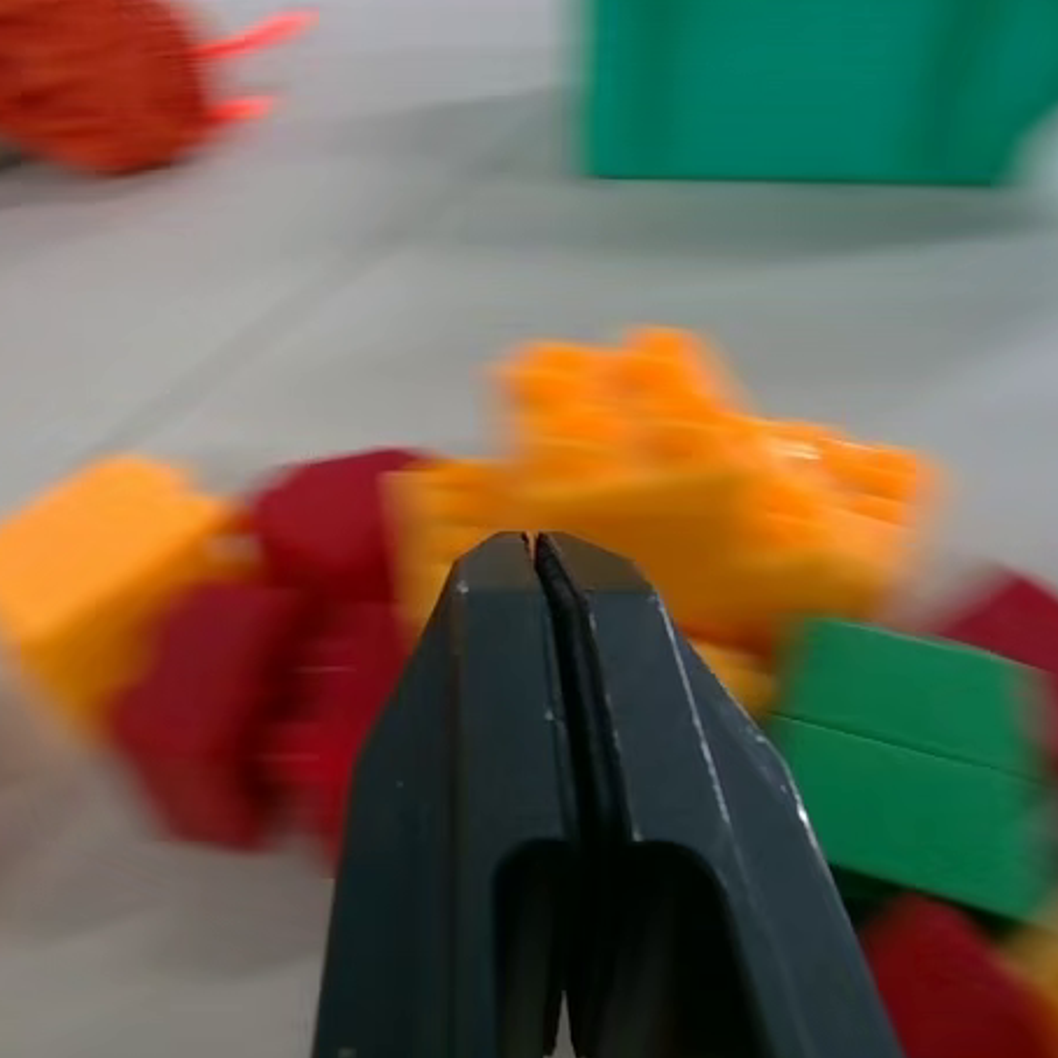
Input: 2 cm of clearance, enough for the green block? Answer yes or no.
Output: No
